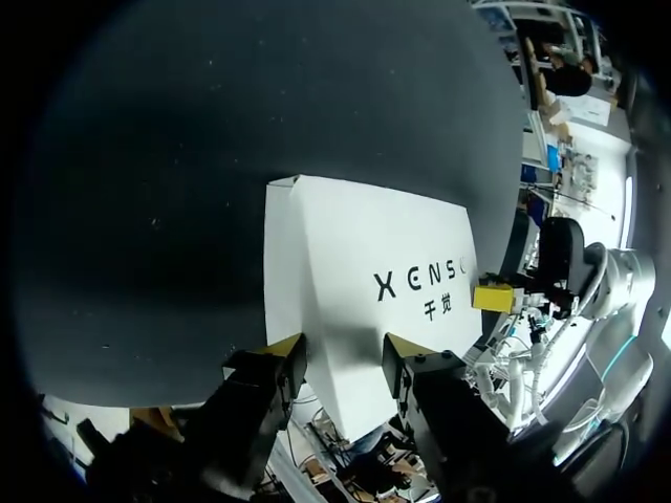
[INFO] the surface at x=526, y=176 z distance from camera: 259 centimetres.
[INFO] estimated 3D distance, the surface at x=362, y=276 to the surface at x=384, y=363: 5 centimetres.
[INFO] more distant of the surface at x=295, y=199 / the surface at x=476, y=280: The surface at x=476, y=280.
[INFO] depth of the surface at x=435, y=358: 8 centimetres.
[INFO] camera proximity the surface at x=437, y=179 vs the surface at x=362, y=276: The surface at x=362, y=276.
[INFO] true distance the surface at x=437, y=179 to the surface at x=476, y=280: 12 centimetres.
